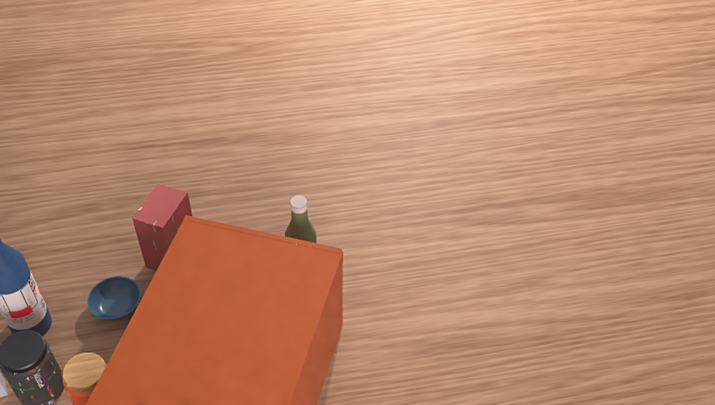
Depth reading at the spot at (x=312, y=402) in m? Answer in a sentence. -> It's about 1.47m away.
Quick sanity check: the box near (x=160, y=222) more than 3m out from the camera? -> Nope.
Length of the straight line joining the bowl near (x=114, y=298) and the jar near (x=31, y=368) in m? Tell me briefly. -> Looks like 0.27m.
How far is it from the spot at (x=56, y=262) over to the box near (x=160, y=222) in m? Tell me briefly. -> roughly 0.29m
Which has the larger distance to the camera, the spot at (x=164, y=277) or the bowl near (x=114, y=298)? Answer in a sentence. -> My answer is the bowl near (x=114, y=298).
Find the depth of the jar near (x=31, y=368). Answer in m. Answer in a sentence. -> I'd estimate 1.42m.
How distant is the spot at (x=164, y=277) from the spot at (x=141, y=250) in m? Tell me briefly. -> About 0.28m.
